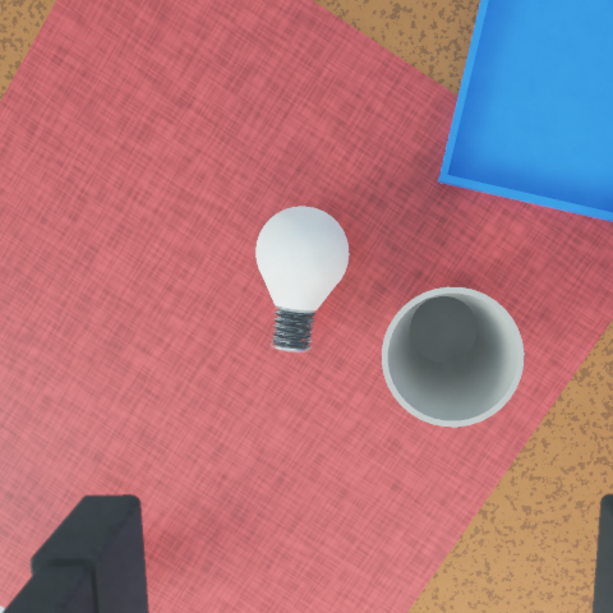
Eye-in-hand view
Vertical offset of the tray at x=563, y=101 w.r.t. gripper axis, gripper frame. Roughly is fine.
0.10 m up
What tool-frame translation puts the tip on the bulb? Roughly is fine.
0.04 m to the left, 0.00 m up, 0.29 m forward
In which direction and by how much should the end effector translate sideways to align with the tray? Roughly is fine.
0.12 m to the right
how much left or right till im lined up with the cup
Roughly is fine.
0.05 m to the right
